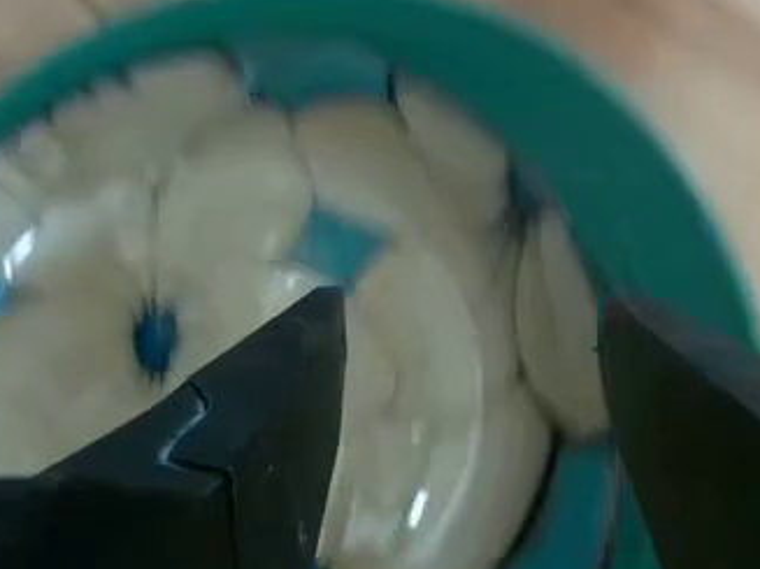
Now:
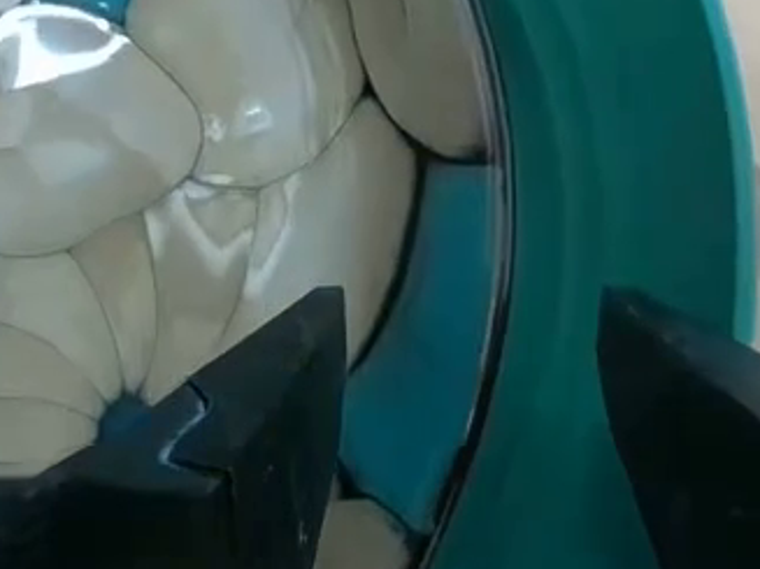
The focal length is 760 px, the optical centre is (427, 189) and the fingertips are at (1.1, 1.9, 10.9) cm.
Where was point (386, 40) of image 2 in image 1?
[541, 347]
